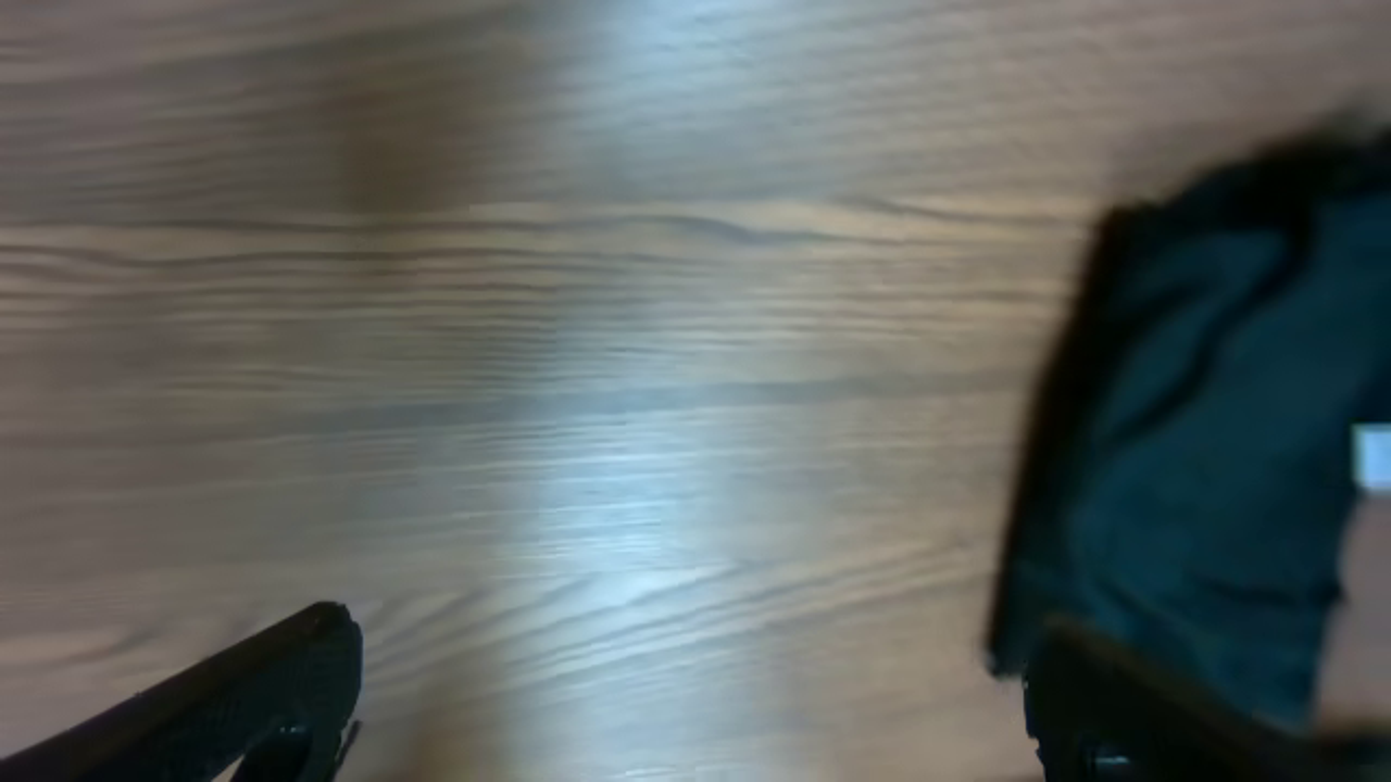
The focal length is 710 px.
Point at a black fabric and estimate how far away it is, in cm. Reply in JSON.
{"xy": [1220, 376], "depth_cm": 28.5}
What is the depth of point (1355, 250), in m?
0.269
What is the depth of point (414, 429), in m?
0.267
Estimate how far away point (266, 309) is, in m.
0.239
